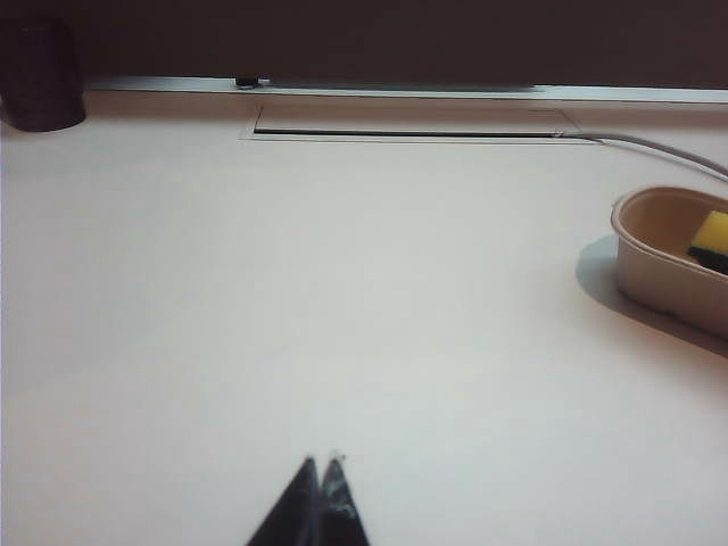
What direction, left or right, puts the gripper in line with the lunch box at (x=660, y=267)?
right
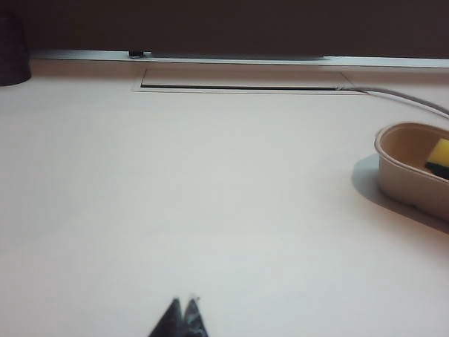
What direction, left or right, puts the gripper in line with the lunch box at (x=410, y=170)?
right
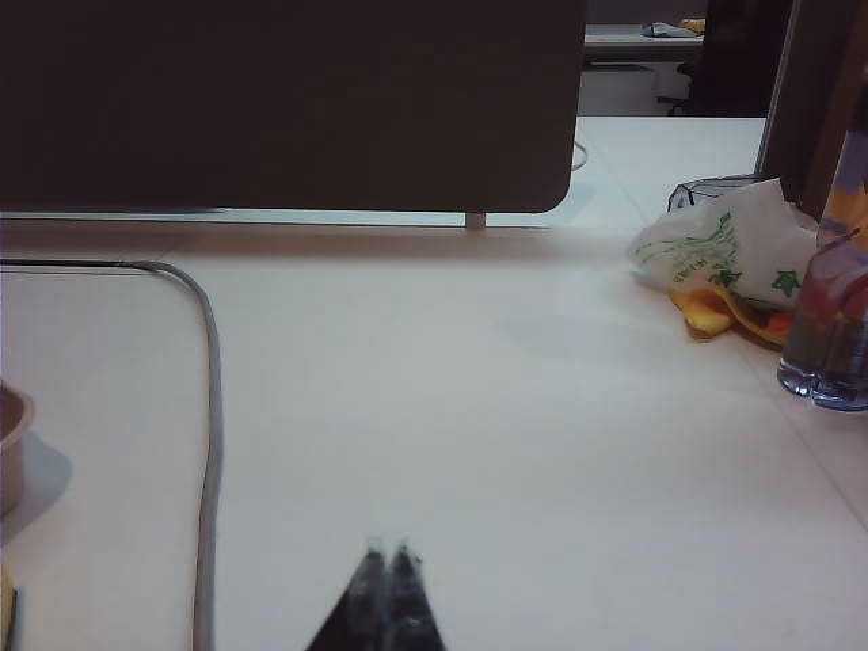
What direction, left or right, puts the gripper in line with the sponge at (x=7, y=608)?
left
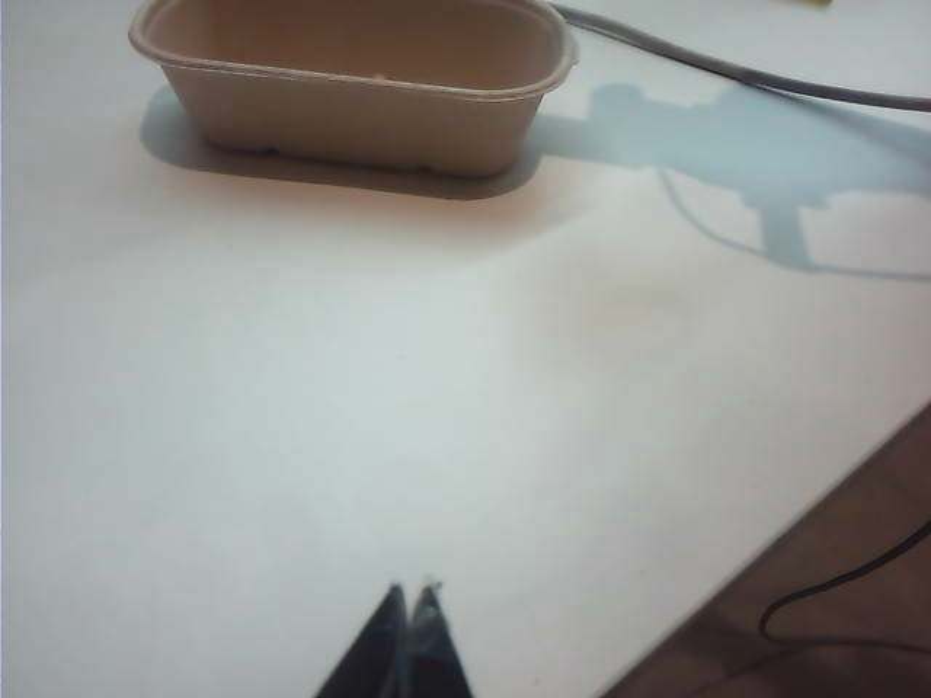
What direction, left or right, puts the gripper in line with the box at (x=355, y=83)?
left
